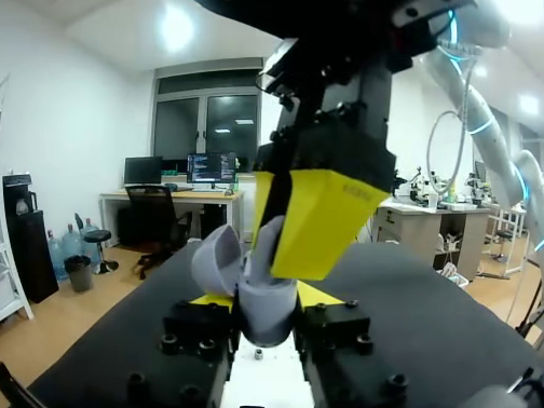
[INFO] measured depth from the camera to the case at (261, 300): 0.08 metres.
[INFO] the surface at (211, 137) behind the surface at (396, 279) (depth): 2.51 metres.
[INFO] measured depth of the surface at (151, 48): 1.99 metres.
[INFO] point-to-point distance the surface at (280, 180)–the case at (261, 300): 0.05 metres.
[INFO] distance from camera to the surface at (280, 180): 0.10 metres.
